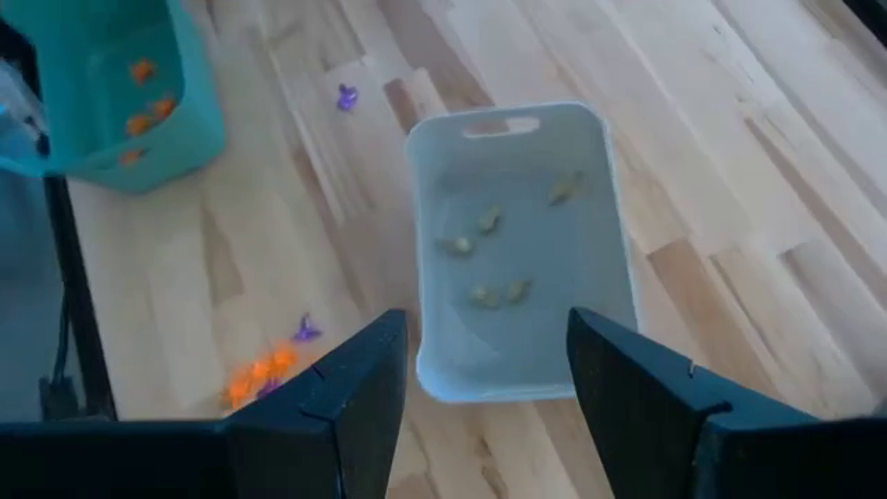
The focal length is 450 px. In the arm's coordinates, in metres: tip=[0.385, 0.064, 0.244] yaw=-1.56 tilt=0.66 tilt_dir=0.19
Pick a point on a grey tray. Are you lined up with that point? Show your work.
Grey tray: pixel (520, 237)
Spot straight below the gripper: (512, 365)
Offset right in the image ≈ 0.011 m
Offset up in the image ≈ 0.103 m
Image right, in the arm's axes = (cos(yaw), sin(yaw)) = (cos(-1.56), sin(-1.56)) = (0.011, -1.000)
Image up, in the arm's axes = (-sin(yaw), cos(yaw)) = (1.000, 0.011)
Move = offset right * image right + offset up * image up = 0.011 * (0.011, -1.000) + 0.103 * (1.000, 0.011) = (0.103, -0.010) m
Goal = tip + move = (0.385, 0.064) + (0.103, -0.010) = (0.488, 0.054) m
Length of the move = sqrt(0.103^2 + (-0.010)^2) = 0.103 m
Lined up (within 0.02 m)? 0.103 >= 0.02, so no
